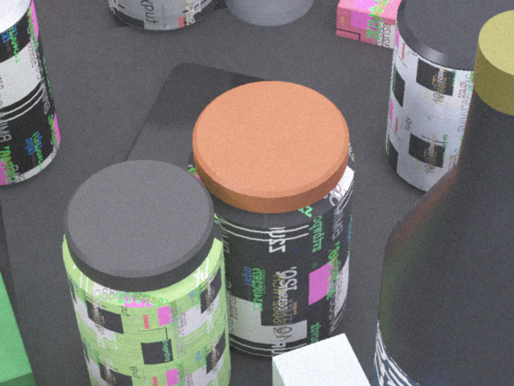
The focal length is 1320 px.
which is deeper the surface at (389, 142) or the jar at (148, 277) The surface at (389, 142)
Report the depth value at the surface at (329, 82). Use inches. 32 in
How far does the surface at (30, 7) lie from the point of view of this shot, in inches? 27 in
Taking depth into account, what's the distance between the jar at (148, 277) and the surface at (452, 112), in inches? 9 in
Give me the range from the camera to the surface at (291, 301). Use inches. 25 in
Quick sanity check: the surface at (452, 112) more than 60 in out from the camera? No
